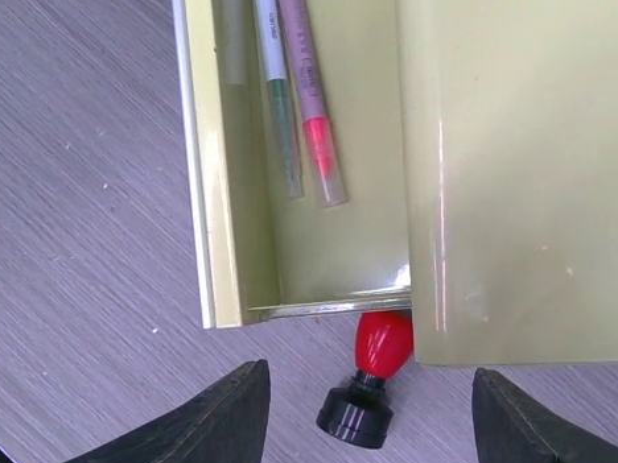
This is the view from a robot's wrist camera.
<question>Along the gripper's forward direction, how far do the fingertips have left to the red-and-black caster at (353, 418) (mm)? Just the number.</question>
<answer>72</answer>
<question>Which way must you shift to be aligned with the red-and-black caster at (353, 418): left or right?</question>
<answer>left</answer>
